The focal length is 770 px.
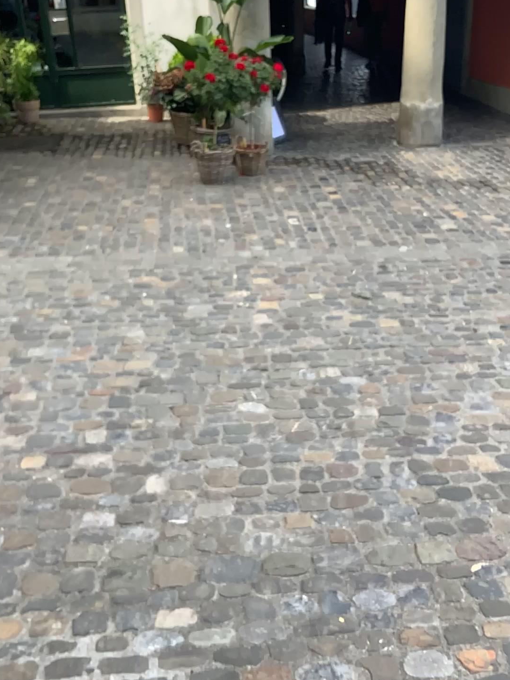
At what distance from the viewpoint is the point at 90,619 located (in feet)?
6.59

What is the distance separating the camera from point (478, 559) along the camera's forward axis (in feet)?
7.26

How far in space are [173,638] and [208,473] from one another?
71cm

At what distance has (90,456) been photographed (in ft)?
8.81

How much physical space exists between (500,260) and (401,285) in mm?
802

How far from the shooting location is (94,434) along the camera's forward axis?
2.81 m

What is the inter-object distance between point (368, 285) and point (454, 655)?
2557mm

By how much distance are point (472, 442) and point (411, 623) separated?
0.94m

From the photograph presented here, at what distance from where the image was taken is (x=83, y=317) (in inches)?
150

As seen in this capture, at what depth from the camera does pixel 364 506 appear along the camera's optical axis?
96.1 inches

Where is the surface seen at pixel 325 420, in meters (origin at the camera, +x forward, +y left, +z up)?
(2.92, -0.27, -0.30)

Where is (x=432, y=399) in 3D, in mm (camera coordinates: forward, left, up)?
(3058, -709, -236)

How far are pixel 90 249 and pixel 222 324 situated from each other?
145 cm

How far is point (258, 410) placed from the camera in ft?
9.84

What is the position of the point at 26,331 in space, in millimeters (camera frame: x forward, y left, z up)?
(3641, 1078, 41)

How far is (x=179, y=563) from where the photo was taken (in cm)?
220

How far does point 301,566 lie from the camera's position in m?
2.19
